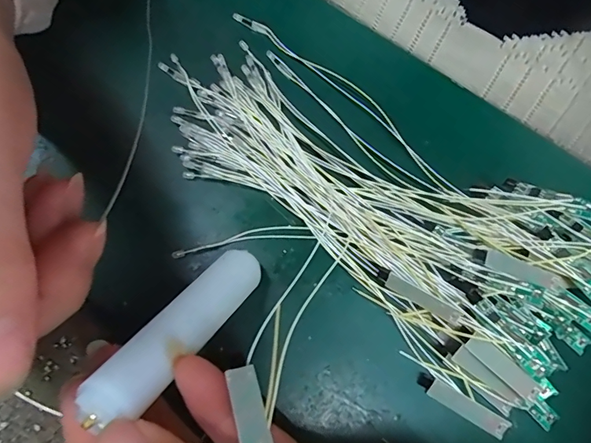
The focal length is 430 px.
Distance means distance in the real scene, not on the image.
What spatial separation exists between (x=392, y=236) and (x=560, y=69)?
11.4cm

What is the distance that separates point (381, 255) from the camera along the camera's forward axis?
7.37 inches

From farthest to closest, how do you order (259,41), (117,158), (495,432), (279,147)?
(117,158) > (259,41) > (279,147) > (495,432)

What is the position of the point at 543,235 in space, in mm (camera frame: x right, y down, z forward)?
(107, 6, 185)

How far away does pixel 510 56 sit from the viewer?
21.6 cm

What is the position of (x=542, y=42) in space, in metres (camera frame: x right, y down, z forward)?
(0.116, -0.084, 0.203)

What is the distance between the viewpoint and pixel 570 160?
373mm

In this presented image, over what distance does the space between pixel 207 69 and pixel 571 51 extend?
6.95 inches

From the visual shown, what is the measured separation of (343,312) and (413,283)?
0.112ft

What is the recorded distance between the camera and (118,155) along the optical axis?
0.265m

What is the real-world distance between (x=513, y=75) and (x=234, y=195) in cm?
15.4

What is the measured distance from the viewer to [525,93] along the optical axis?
0.221 meters

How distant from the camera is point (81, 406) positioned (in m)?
0.113

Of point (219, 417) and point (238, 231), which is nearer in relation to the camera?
point (219, 417)

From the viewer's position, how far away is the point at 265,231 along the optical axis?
202mm

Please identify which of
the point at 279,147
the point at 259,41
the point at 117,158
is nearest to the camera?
the point at 279,147

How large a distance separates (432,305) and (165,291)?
0.115 m

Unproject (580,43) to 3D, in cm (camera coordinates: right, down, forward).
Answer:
(12.7, -8.0, 19.3)

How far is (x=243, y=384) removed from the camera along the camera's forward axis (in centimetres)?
12.0

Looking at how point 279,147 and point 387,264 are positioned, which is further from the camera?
point 279,147

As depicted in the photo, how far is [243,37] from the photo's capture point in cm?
23.7

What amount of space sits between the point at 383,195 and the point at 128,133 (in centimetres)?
16.3

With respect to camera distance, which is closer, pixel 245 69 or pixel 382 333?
pixel 382 333
